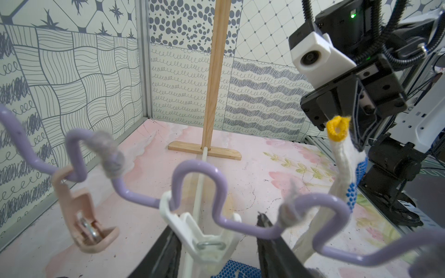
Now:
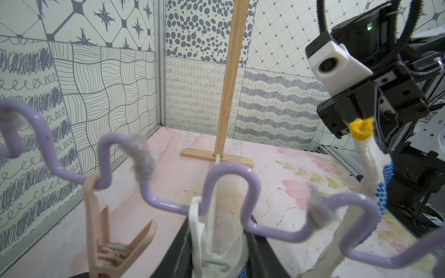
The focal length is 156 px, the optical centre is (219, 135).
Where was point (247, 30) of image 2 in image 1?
[235, 17]
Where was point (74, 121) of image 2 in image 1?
[44, 114]
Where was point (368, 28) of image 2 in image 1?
[352, 16]
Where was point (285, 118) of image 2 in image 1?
[274, 109]
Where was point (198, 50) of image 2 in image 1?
[184, 38]
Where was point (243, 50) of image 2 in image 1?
[231, 38]
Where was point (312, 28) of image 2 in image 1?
[301, 16]
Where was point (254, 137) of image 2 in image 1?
[244, 128]
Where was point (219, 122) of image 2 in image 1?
[206, 114]
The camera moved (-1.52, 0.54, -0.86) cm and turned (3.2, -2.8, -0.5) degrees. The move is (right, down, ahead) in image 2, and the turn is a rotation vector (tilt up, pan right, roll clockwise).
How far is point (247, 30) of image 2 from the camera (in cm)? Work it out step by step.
In image 1: (235, 17)
Lens distortion: small, but non-square pixels can throw off triangulation
Depth by eye: about 56.1 cm
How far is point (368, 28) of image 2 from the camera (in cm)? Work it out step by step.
In image 1: (352, 16)
Lens distortion: small, but non-square pixels can throw off triangulation
Depth by eye: about 22.0 cm
